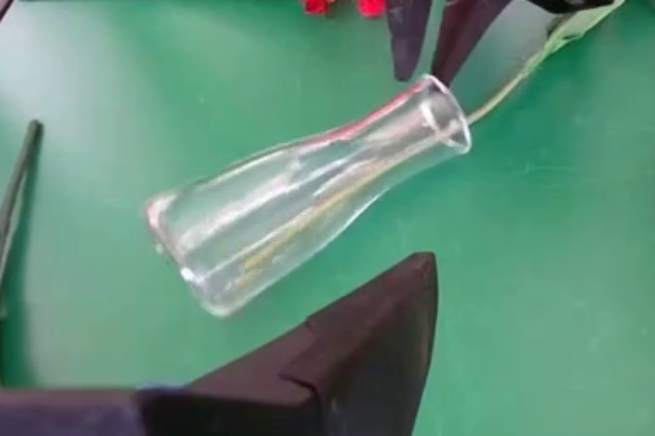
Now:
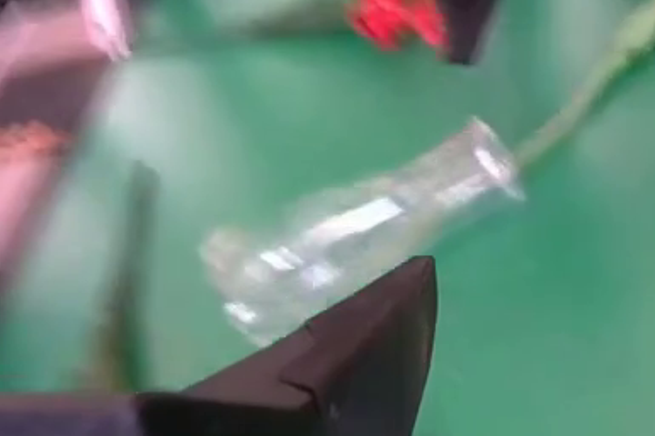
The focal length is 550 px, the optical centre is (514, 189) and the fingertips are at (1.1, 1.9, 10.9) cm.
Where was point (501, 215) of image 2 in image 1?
[441, 179]
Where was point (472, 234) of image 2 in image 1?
[409, 197]
